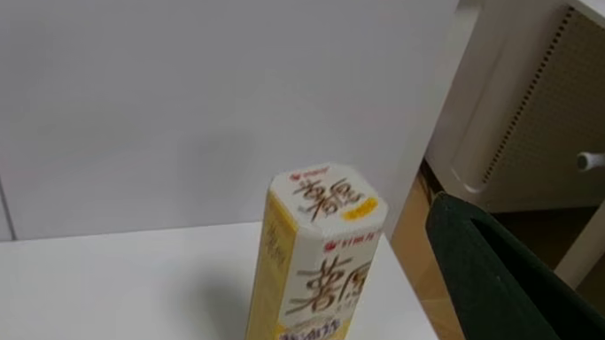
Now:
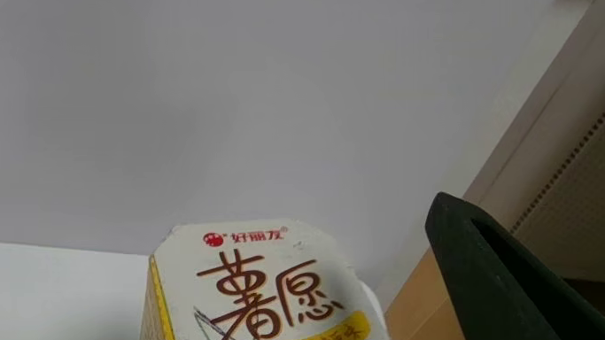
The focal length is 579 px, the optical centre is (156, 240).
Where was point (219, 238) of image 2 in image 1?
[297, 176]
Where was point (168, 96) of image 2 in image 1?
[221, 111]
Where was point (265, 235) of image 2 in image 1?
[319, 171]
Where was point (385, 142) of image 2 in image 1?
[367, 117]
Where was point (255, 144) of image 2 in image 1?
[281, 133]
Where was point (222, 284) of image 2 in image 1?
[306, 195]
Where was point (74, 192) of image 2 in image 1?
[159, 187]
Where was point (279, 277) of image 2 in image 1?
[331, 188]
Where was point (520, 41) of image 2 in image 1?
[441, 40]
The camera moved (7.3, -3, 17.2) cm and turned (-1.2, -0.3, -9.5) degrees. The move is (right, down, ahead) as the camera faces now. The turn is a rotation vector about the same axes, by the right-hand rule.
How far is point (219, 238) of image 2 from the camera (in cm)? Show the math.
In image 1: (297, 176)
Lens distortion: small
Corrected for the turn = (297, 176) rotated by (1.2, 0.3, 9.5) degrees = (310, 188)
Shift in x = 310 - 219 = 91 px
Pixels from centre = 310 - 156 = 154 px
Depth = (focal length * move right - pixels from centre * move ahead) / shift = (579 * 7.3 - 154 * 17.2) / 91 = (4226.7 - 2648.8) / 91 = 1577.9 / 91 = 17.3 cm
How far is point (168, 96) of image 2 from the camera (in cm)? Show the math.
In image 1: (221, 111)
Lens distortion: small
Corrected for the turn = (221, 111) rotated by (1.2, 0.3, 9.5) degrees = (246, 111)
Shift in x = 246 - 168 = 78 px
Pixels from centre = 246 - 156 = 90 px
Depth = (focal length * move right - pixels from centre * move ahead) / shift = (579 * 7.3 - 90 * 17.2) / 78 = (4226.7 - 1548) / 78 = 2678.7 / 78 = 34.3 cm
